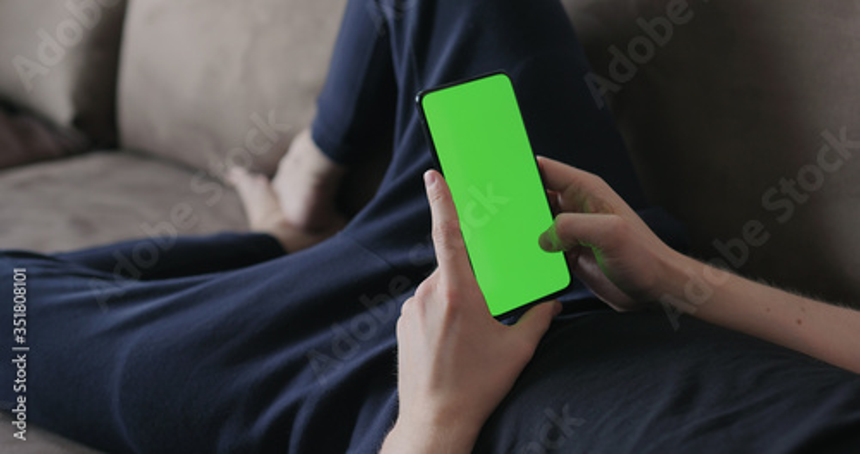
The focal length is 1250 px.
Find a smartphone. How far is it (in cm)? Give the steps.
Location: (494, 190)
Endpoints: (461, 81), (528, 305)
Apparent size = √((528 − 461)² + (305 − 81)²) = 234 px
Physical size ≈ 15.0 cm
Distance = focal length × physical size / apparent size = 1250 × 15.0 / 234 = 80.1 cm
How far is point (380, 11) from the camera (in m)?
1.021
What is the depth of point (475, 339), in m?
0.748
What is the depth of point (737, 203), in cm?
94.4
